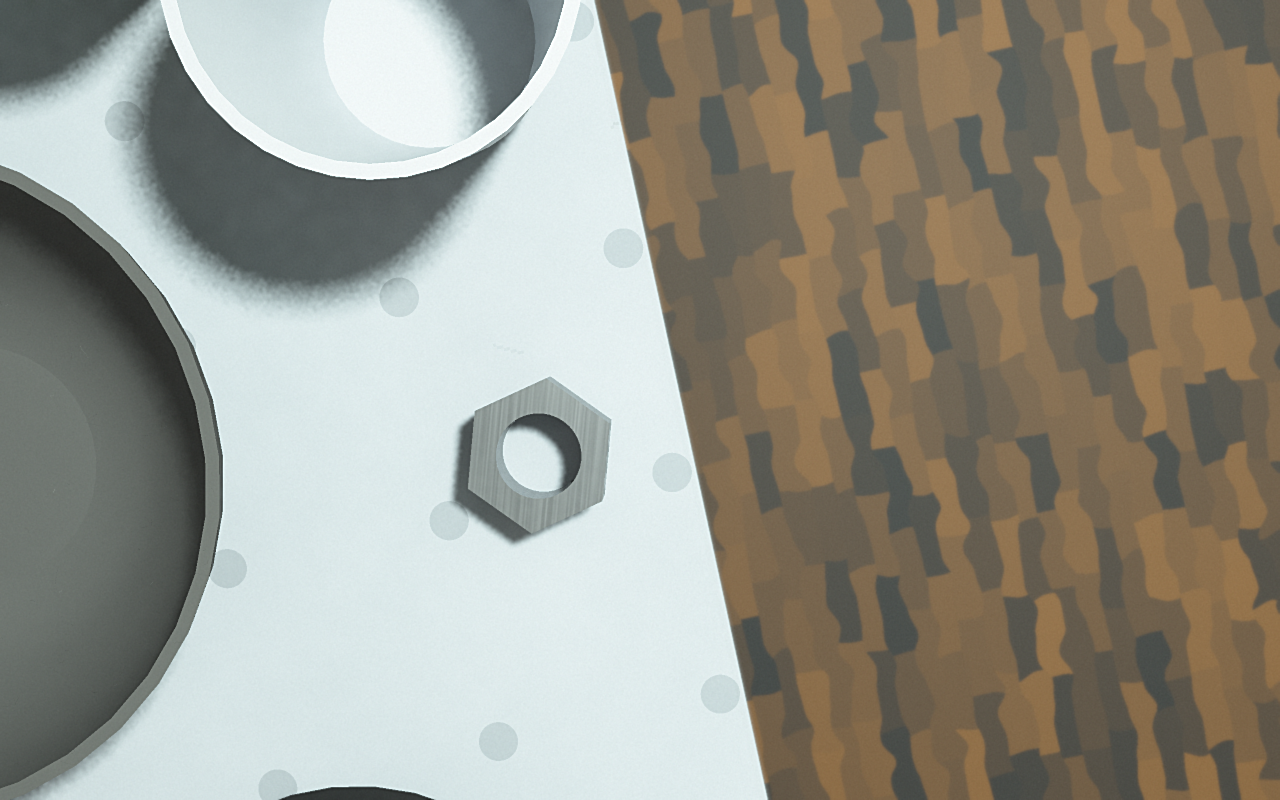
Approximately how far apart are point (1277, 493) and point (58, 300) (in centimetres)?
99.0

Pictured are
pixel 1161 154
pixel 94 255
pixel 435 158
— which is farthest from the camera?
pixel 1161 154

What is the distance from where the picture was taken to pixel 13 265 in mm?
379

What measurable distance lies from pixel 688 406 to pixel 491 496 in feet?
2.591

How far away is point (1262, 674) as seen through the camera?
3.833 ft

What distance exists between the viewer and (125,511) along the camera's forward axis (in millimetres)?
390

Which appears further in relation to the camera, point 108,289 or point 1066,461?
point 1066,461

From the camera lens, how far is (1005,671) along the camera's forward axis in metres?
1.170

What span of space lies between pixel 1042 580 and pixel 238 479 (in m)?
0.874

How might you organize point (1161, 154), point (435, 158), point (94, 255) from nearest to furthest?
point (435, 158) < point (94, 255) < point (1161, 154)

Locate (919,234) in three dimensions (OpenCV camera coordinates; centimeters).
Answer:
(20.3, -12.0, 115.7)

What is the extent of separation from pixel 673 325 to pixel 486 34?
77.9cm

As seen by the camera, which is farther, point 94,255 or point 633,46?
point 633,46

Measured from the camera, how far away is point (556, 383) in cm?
38.3

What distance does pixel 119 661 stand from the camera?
370mm

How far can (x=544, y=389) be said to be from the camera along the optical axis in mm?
376

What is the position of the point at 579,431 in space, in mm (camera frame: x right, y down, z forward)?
(-14, 7, 377)

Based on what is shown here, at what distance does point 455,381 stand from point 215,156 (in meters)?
0.081

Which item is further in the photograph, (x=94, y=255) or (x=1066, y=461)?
(x=1066, y=461)

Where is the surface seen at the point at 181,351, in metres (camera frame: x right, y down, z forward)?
(-0.097, -0.010, 0.339)

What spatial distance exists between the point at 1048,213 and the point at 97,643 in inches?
35.65

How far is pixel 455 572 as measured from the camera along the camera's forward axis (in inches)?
15.58

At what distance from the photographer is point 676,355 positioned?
45.77 inches
